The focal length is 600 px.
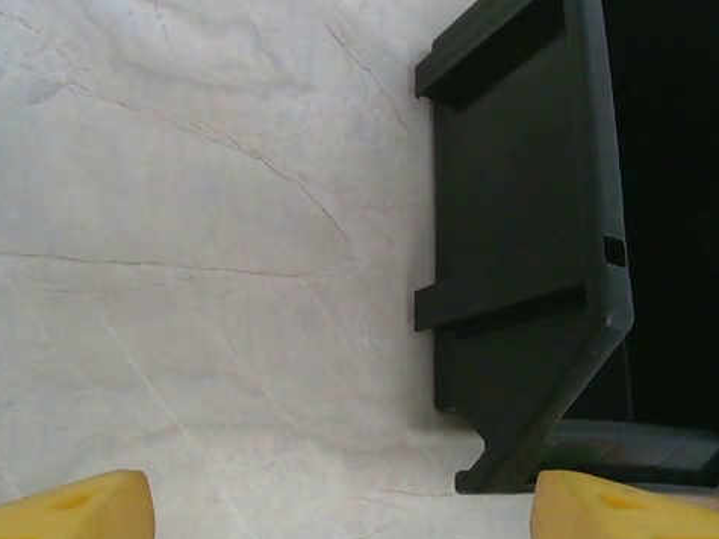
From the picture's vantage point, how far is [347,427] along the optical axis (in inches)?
7.10

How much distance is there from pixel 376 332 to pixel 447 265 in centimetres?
3.5

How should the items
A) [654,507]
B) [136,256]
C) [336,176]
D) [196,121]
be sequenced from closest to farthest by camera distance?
1. [654,507]
2. [136,256]
3. [196,121]
4. [336,176]

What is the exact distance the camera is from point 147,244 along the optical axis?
163mm

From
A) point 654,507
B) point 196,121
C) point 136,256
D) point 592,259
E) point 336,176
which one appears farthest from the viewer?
point 336,176

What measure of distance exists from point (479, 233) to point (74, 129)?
124mm

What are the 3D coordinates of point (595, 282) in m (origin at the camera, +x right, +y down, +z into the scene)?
(0.054, 0.003, 0.138)

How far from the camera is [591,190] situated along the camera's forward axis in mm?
146

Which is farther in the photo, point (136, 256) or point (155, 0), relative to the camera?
point (155, 0)

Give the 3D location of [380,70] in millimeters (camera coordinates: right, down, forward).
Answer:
(8, -75, 227)

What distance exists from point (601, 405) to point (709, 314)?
0.05 meters

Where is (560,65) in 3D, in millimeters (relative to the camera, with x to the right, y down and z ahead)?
(57, -58, 171)

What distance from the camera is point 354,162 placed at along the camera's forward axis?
209mm

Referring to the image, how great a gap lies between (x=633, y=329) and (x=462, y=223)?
0.334 feet

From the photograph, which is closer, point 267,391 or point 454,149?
point 267,391

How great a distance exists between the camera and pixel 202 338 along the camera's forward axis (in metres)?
0.16

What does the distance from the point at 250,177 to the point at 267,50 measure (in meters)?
0.05

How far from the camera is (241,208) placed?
18.1 centimetres

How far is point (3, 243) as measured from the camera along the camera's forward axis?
0.14 m

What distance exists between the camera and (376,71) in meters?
0.23

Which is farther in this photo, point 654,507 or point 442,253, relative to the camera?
point 442,253

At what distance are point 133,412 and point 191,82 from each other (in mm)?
101

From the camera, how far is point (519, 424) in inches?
5.97
